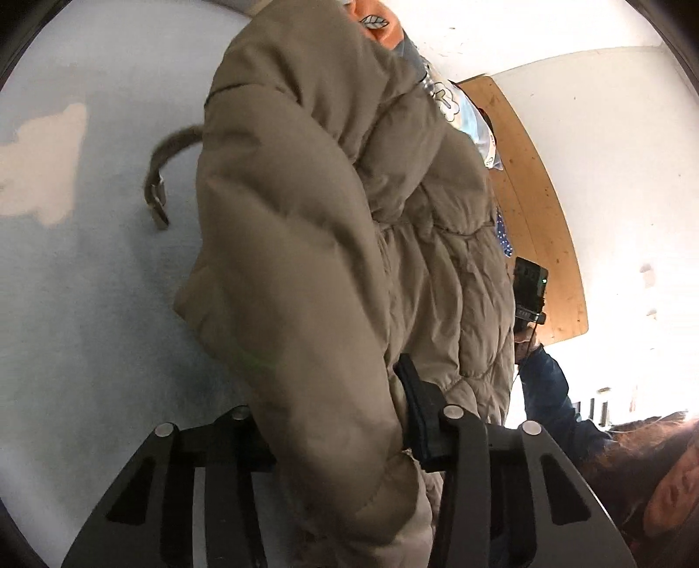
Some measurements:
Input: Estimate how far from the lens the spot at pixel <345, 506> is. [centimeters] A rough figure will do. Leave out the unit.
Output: 6
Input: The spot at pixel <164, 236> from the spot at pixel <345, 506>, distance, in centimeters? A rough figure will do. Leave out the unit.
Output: 15
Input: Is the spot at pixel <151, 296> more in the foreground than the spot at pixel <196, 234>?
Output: Yes
